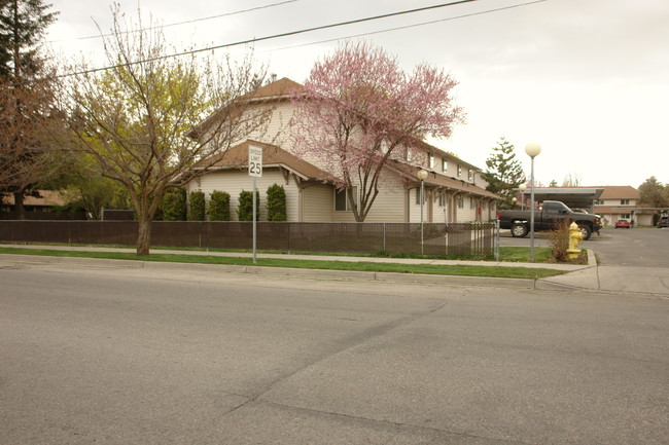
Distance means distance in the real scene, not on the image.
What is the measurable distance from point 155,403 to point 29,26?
1433 inches

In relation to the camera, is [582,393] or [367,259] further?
[367,259]

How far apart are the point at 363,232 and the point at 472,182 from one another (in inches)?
1168

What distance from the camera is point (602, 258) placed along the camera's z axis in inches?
593

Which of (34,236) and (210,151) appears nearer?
(210,151)

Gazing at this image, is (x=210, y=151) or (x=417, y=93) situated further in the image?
(x=417, y=93)

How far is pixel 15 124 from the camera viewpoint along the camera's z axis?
2189 centimetres

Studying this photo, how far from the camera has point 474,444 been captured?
3.15m

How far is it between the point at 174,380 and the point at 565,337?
4.59 meters

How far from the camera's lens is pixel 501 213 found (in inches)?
1000

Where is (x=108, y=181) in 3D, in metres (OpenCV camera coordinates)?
(-16.99, -3.10, 35.28)

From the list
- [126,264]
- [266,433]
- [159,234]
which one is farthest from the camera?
[159,234]

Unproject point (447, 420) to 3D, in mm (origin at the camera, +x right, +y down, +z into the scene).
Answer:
(836, 1474, 3480)

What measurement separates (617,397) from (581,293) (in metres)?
6.09

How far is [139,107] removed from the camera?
17.5 metres

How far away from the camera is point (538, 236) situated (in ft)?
84.7

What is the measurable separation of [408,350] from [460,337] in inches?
36.9

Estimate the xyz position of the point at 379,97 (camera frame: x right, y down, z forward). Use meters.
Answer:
(1.84, -5.17, 19.31)

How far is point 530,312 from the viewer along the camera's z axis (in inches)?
289

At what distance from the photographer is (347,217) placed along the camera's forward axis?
2352 centimetres

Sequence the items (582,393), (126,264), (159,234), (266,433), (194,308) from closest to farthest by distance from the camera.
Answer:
(266,433) < (582,393) < (194,308) < (126,264) < (159,234)

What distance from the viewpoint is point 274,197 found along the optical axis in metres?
20.6

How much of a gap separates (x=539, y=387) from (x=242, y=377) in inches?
106
